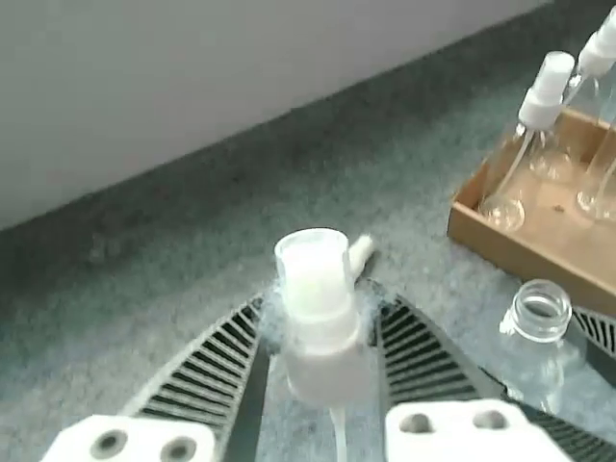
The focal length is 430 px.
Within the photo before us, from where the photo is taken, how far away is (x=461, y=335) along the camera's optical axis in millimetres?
324

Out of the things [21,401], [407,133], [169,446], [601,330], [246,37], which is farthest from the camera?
[407,133]

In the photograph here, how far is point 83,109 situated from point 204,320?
0.22 meters

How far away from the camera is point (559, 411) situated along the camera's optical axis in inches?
11.07

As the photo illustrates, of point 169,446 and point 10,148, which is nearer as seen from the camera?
point 169,446

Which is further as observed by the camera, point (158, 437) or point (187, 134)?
point (187, 134)

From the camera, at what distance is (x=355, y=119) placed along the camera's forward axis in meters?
0.47

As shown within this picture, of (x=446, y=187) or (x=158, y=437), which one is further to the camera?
(x=446, y=187)

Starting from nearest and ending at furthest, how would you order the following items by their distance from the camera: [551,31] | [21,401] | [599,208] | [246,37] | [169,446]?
1. [169,446]
2. [21,401]
3. [599,208]
4. [246,37]
5. [551,31]

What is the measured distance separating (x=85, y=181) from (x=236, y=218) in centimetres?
16.8

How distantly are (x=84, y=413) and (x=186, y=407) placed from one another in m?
0.29

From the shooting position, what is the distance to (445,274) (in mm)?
354

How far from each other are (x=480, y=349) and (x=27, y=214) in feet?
1.45

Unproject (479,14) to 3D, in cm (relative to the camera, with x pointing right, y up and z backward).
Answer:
(20.6, 25.8, -52.2)

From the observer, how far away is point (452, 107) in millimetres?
469

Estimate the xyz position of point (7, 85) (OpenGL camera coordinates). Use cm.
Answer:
(-24.4, 11.8, -35.2)

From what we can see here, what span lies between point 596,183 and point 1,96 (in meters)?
0.50

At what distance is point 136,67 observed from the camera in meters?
0.39

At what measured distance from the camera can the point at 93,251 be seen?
41.3 centimetres

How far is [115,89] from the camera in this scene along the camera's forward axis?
0.40m

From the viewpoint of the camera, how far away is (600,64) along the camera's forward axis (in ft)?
1.01

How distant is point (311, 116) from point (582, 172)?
0.27 m

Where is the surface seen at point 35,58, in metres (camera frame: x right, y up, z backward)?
(-0.218, 0.138, -0.348)
